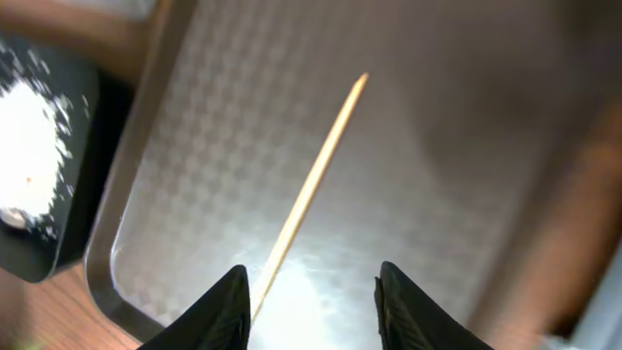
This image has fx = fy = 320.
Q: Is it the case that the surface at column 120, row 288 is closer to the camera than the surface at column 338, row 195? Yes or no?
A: no
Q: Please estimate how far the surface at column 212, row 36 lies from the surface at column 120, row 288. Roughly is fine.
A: Approximately 23 cm.
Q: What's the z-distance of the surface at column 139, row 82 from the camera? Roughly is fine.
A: I'd say 26 cm.
